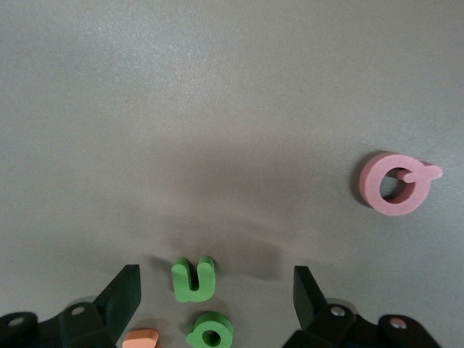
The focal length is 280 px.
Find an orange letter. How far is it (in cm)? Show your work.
Pixel: (141, 338)
Edge pixels: (125, 338), (158, 338)
Span in the image = 158 - 125 = 33 px
Real span ~ 2.0 cm
Depth = focal length * real span / span in the image = 280 * 2.0 / 33 = 17.0 cm
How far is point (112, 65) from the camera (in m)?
0.14
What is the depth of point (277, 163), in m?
0.15
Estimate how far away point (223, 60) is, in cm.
14.1
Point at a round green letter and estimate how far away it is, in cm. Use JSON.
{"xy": [211, 332], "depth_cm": 17.2}
